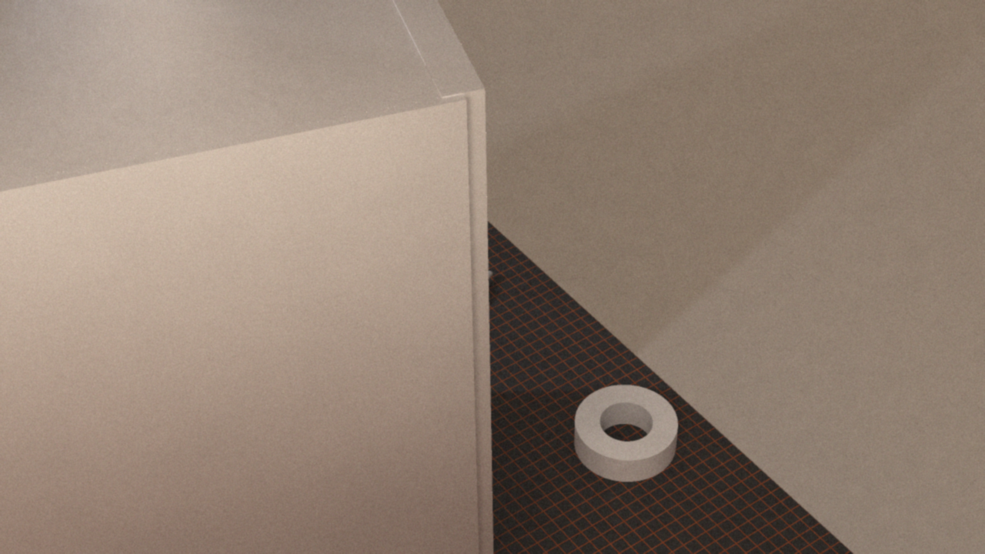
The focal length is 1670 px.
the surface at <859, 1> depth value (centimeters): 309.2
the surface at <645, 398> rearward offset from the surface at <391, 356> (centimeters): 37.0
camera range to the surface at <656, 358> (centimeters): 240.7
